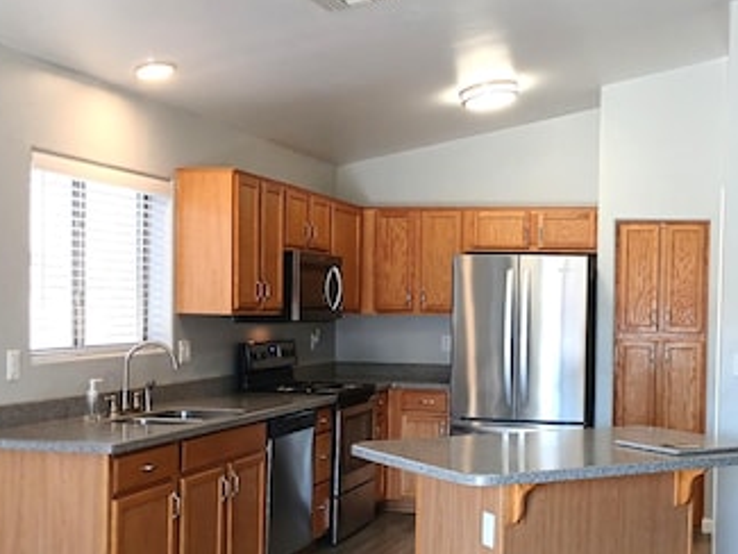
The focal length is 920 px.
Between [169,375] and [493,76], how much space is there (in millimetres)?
2475

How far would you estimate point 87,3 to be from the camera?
11.8ft

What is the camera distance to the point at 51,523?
3.53 meters

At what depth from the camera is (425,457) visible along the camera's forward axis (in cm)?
309

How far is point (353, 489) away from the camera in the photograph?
5.64 m

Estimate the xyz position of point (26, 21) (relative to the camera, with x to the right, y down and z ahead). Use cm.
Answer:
(-124, -93, 371)

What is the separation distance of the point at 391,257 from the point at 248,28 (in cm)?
300

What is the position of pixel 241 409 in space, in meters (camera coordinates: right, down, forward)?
(-0.61, 0.66, 4.65)

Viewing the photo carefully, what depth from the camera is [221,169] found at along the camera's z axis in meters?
5.04

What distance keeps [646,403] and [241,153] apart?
3.01 m

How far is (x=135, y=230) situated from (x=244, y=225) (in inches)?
21.3

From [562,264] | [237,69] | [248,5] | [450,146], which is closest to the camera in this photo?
[248,5]

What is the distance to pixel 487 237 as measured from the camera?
666 cm

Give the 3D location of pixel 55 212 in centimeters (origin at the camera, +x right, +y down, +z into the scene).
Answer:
(-134, -27, 431)

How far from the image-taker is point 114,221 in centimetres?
473

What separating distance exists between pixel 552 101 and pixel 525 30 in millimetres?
1738

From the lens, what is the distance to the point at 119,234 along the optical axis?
4.76m

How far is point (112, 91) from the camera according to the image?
461 centimetres

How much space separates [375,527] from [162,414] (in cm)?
192

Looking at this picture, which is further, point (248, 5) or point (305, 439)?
point (305, 439)

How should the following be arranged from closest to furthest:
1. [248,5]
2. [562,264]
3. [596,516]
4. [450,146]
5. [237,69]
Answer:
1. [596,516]
2. [248,5]
3. [237,69]
4. [562,264]
5. [450,146]

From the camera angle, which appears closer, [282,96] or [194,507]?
[194,507]
